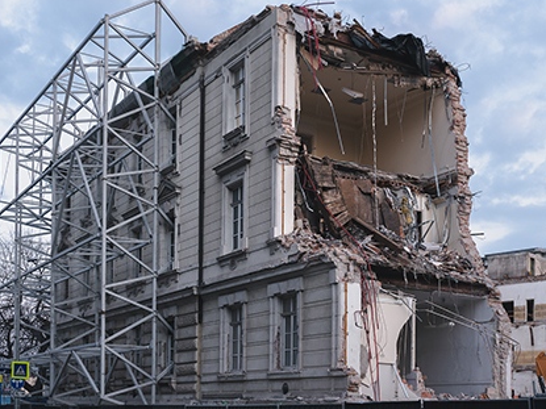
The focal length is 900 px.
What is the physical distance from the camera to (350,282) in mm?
21453

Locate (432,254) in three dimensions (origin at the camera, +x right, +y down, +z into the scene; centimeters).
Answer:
(454, 142, 2569)

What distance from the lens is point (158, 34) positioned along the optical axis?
29.9 m

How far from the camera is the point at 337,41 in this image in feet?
83.6

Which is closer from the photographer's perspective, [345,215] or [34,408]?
[345,215]

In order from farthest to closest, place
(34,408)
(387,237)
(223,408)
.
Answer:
(34,408), (387,237), (223,408)

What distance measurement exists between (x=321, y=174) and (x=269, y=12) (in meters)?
4.70

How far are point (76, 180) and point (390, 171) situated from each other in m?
14.1

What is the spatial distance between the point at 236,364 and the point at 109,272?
38.3 feet

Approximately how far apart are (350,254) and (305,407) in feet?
15.5

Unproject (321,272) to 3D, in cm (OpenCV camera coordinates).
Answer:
(119, 167, 2196)

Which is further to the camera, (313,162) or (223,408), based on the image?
(313,162)

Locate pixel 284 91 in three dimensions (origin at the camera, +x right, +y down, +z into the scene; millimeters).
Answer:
(319, -3043, 24291)

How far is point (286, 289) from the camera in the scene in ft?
75.9

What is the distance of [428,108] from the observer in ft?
93.7

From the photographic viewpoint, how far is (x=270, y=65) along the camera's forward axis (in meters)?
24.6

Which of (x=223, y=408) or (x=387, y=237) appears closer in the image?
(x=223, y=408)

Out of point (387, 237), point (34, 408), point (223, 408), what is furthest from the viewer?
point (34, 408)

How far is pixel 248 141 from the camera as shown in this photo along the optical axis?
25.4 meters

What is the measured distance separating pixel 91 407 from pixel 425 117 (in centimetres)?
1454

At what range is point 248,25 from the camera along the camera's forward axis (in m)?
25.8

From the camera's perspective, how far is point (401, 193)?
2756cm

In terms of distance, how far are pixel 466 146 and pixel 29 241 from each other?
21.6 metres
